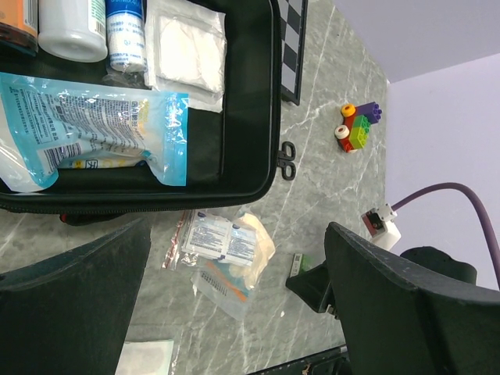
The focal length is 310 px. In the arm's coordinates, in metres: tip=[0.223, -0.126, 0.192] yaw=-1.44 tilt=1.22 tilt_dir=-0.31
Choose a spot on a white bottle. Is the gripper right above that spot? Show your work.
White bottle: at (72, 34)
Where the gripper would land: (90, 225)
Gap right in the picture ≈ -0.045 m
Gap up in the picture ≈ 0.132 m
Picture right, in the arm's axes = (cos(yaw), sin(yaw)) = (cos(-1.44), sin(-1.44)) = (0.130, -0.991)
Picture up, in the arm's axes = (-sin(yaw), cos(yaw)) = (0.991, 0.130)
Move = gap right · picture right + gap up · picture up = -0.045 · (0.130, -0.991) + 0.132 · (0.991, 0.130) = (0.125, 0.062) m
Target = tip + move = (0.223, -0.126) + (0.125, 0.062) = (0.348, -0.064) m
Length of the move = √(0.125² + 0.062²) = 0.140 m
Lined up (within 0.02 m)? 0.140 ≥ 0.02, so no
